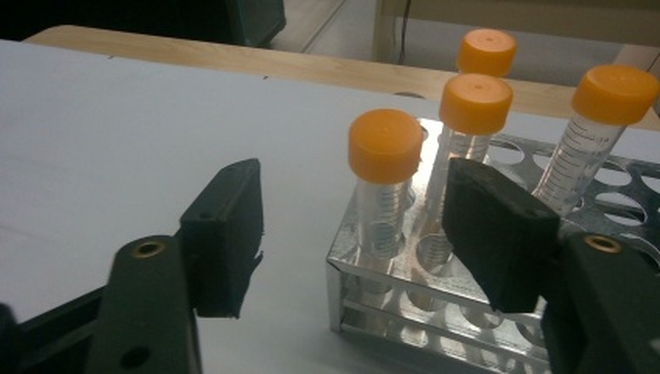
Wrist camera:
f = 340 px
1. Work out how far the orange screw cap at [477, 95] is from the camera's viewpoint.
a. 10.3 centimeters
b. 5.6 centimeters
a. 10.3 centimeters
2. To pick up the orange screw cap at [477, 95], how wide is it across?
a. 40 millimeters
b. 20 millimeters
b. 20 millimeters
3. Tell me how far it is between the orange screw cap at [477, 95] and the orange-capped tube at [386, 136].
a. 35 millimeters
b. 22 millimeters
a. 35 millimeters
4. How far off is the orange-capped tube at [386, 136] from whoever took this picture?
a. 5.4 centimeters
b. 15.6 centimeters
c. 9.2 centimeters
c. 9.2 centimeters
